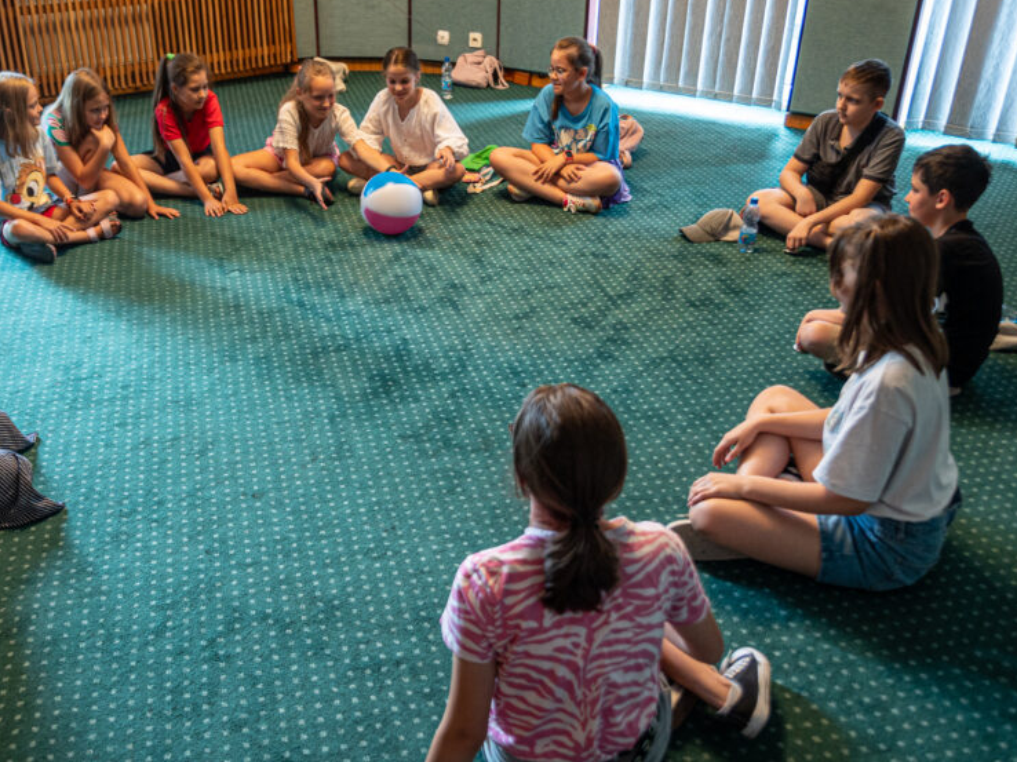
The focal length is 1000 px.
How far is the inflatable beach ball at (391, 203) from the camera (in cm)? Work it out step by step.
Edges: (392, 170), (392, 235)
Actual size: about 26.5 cm
Size in the image = 235 - 170 = 65 px
Depth = focal length * actual size / size in the image = 1000 * 26.5 / 65 = 407.7 cm
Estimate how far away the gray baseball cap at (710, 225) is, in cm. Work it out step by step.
Edges: (679, 230), (739, 229)
Actual size: about 24.1 cm
Size in the image = sqrt((739 - 679)^2 + (230 - 229)^2) = 60 px
Depth = focal length * actual size / size in the image = 1000 * 24.1 / 60 = 401.7 cm
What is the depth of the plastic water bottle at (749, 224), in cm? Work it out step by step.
Edges: (751, 195), (746, 253)
Actual size: about 22.7 cm
Size in the image = sqrt((751 - 746)^2 + (253 - 195)^2) = 58 px
Depth = focal length * actual size / size in the image = 1000 * 22.7 / 58 = 391.4 cm
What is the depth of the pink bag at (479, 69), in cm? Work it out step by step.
Edges: (451, 72), (503, 72)
Actual size: about 32.4 cm
Size in the image = 503 - 451 = 52 px
Depth = focal length * actual size / size in the image = 1000 * 32.4 / 52 = 623.1 cm
